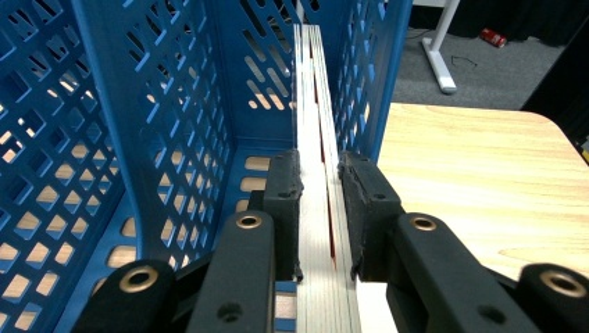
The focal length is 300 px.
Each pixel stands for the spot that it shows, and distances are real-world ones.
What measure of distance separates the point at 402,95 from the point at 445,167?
3.750 feet

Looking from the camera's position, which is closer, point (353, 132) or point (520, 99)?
point (353, 132)

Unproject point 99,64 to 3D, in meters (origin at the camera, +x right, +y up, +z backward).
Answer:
(-0.054, 0.028, -0.083)

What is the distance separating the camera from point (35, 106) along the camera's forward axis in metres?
0.16

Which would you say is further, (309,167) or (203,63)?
(203,63)

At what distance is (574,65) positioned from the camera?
0.84 metres

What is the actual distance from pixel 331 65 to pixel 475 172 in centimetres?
17.2

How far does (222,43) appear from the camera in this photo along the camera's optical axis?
200mm

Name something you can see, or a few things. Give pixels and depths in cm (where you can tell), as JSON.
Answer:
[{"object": "thin pale book", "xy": [310, 83]}, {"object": "rack", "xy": [125, 104], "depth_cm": 9.7}]

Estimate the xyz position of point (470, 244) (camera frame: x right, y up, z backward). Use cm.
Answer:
(13.4, -6.0, -22.8)

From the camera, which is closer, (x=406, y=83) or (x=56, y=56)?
(x=56, y=56)

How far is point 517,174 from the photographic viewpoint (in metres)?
0.27

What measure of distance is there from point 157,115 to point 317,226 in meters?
0.08

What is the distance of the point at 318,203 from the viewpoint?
0.10 meters

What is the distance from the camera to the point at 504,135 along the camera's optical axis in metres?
0.31

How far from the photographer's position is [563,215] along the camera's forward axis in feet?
0.81

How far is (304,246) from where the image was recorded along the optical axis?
0.09 m

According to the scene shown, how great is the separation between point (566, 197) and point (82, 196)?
0.38 m
